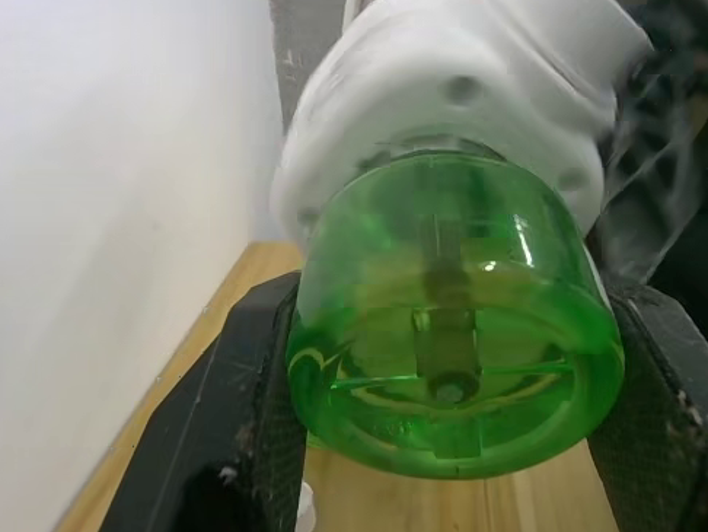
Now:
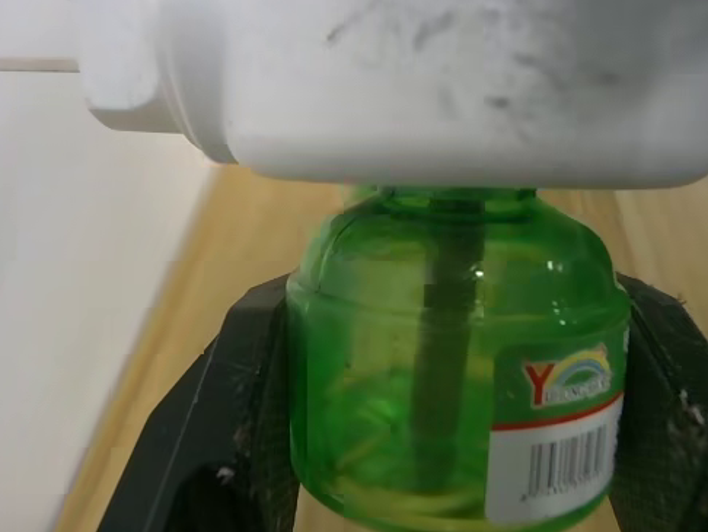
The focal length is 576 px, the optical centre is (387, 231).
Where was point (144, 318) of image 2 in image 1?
[83, 478]
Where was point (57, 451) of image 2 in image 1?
out of view
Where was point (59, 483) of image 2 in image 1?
out of view
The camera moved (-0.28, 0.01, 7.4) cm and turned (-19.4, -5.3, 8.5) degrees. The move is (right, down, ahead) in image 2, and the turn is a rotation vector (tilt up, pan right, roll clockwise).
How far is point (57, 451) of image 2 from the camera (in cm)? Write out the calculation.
Match in image 1: out of view, so can't triangulate
Estimated depth ≈ 22.0 cm
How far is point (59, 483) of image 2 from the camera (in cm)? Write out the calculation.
Match in image 1: out of view, so can't triangulate
Estimated depth ≈ 21.8 cm
